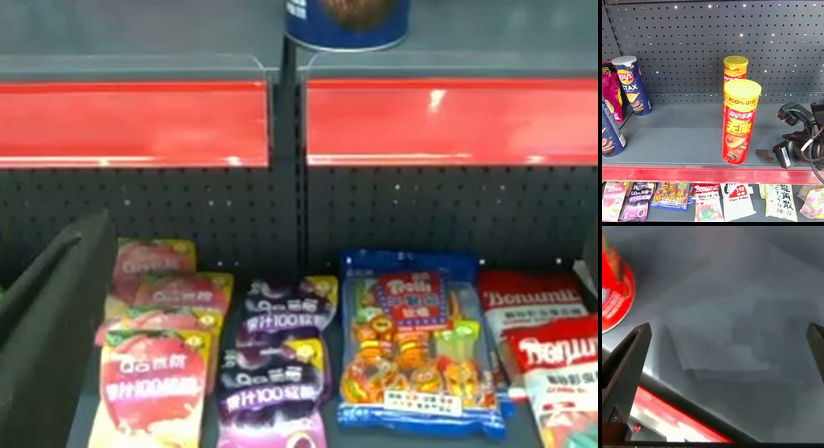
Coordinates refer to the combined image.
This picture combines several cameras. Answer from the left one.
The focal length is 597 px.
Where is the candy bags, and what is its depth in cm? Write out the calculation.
Location: (421, 364)
Edge pixels: (343, 342), (488, 346)
Apparent span = √((488 - 343)² + (346 - 342)²) = 145 px
True span ≈ 15.4 cm
Depth = focal length × true span / apparent span = 597 × 15.4 / 145 = 63.4 cm
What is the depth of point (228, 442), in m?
0.580
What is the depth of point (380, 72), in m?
0.275
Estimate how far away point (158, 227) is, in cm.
72.2
